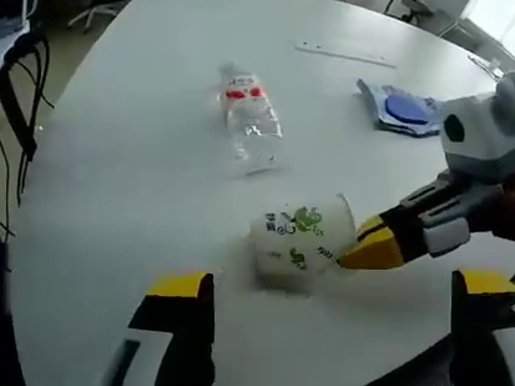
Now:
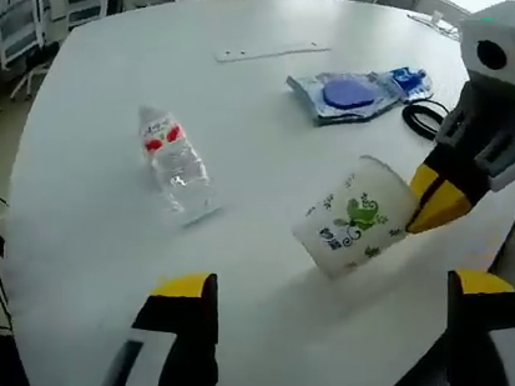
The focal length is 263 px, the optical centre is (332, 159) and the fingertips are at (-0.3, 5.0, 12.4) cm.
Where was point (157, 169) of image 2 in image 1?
[231, 117]
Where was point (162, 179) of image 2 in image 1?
[235, 127]
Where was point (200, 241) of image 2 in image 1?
[256, 191]
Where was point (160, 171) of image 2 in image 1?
[233, 120]
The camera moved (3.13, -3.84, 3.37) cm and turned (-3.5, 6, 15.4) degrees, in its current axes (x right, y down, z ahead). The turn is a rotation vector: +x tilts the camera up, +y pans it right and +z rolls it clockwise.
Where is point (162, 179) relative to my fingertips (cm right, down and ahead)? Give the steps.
In image 1: (235, 127)
Lens distortion: too large to triangulate
Depth by eye ≈ 22.9 cm
Right of the camera ≈ -17.4 cm
Down from the camera ≈ 2.1 cm
From the fingertips = (right, down, depth) − fingertips = (-17.4, 2.1, 22.9) − (-0.3, 5.0, 12.4) = (-17.1, -2.9, 10.5) cm
Between the fingers? no
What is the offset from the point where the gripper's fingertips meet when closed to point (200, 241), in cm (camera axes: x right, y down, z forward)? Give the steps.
In image 1: (256, 191)
Lens distortion: too large to triangulate
Depth by eye ≈ 22.9 cm
Right of the camera ≈ -13.2 cm
Down from the camera ≈ 8.2 cm
From the fingertips = (right, down, depth) − fingertips = (-13.2, 8.2, 22.9) − (-0.3, 5.0, 12.4) = (-12.9, 3.2, 10.5) cm
Between the fingers? no
